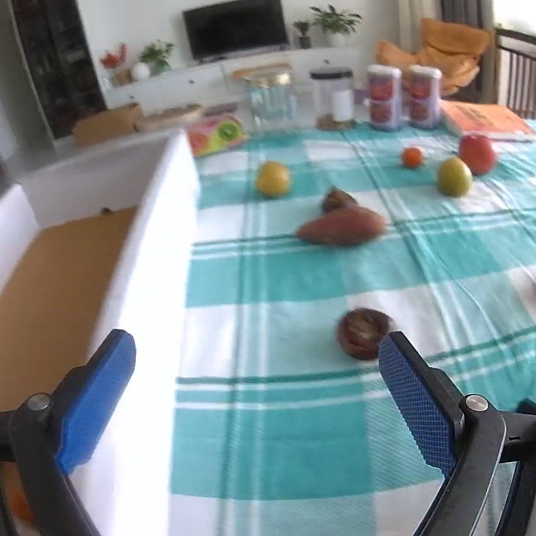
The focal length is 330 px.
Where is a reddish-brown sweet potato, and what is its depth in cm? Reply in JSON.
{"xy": [352, 225], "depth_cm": 32.3}
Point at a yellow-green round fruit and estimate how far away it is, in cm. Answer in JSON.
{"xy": [455, 175], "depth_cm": 36.0}
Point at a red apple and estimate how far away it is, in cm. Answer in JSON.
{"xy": [478, 154], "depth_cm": 38.6}
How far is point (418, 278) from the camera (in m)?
0.289
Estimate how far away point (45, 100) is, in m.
2.703
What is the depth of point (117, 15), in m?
2.300
